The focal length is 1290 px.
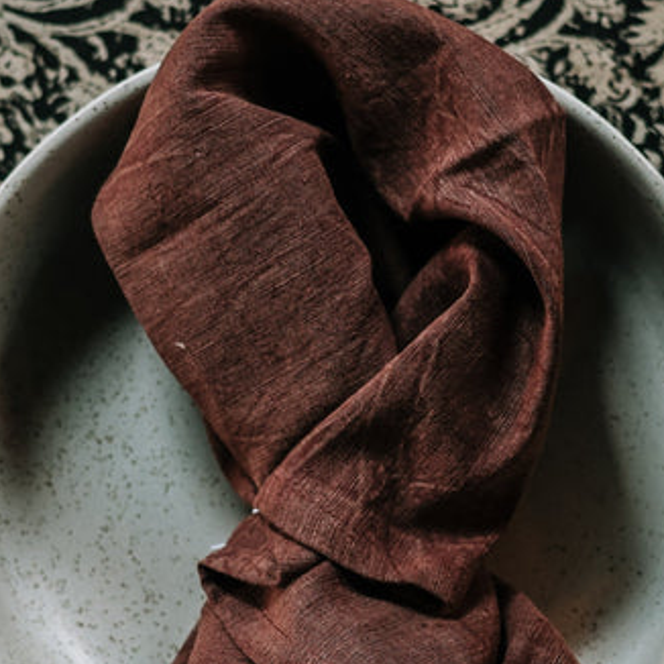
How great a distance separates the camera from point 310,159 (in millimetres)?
402

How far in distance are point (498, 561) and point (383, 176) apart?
0.14 m

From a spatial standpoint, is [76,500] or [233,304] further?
[76,500]

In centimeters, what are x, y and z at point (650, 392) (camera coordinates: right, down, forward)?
(11, 2, 46)

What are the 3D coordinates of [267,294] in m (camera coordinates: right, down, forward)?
(-0.02, -0.01, 0.39)

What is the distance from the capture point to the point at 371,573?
383 millimetres

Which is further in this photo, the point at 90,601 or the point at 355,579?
the point at 90,601

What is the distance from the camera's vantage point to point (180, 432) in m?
0.48

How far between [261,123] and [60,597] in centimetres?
19

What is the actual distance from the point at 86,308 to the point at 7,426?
0.17 ft

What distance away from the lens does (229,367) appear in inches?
15.5

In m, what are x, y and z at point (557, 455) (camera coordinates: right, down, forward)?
(0.08, 0.05, 0.47)

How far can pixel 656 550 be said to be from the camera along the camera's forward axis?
0.45 metres

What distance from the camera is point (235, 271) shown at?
0.39m

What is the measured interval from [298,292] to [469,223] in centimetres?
6

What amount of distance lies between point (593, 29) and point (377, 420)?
23cm

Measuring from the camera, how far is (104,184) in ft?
1.43

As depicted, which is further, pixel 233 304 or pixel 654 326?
pixel 654 326

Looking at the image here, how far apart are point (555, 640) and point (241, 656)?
10cm

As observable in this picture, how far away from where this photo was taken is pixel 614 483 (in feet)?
1.52

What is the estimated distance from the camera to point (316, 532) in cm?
38
